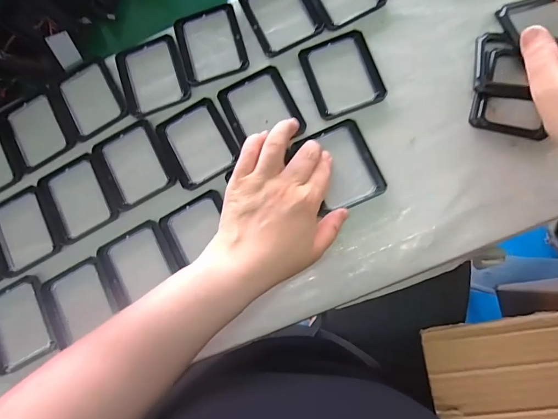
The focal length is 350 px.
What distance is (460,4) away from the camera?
35.2 centimetres

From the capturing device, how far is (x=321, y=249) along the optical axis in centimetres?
29.6

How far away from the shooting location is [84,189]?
1.177 ft

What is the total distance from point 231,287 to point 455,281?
0.34 meters

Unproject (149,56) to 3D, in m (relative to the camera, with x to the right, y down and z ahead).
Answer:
(-0.140, -0.164, 0.379)

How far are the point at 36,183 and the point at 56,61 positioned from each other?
0.456 ft

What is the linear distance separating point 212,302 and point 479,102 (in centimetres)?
29.6

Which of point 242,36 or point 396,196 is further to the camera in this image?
point 242,36

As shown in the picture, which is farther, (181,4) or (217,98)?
(181,4)

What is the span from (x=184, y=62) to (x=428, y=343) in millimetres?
372

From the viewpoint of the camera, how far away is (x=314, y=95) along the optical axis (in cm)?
34.8

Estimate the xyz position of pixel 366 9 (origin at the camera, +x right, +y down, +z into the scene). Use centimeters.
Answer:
(8.9, -20.4, 36.0)

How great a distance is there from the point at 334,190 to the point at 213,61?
18.7 cm

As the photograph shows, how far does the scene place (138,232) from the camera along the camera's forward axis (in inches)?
13.69

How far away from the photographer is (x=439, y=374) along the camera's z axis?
32.6 centimetres

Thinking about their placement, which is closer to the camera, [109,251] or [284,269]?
[284,269]

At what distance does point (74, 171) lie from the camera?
0.36 metres

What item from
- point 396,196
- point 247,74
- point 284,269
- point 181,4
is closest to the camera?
point 284,269

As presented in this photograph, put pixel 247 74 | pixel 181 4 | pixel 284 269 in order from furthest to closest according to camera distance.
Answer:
pixel 181 4 > pixel 247 74 > pixel 284 269

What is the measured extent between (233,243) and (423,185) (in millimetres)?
186

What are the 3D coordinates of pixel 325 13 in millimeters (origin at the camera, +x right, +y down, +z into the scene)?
(47, -200, 360)

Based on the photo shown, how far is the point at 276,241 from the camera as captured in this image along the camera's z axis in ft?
0.87

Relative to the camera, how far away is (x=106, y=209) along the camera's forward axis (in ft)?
1.16
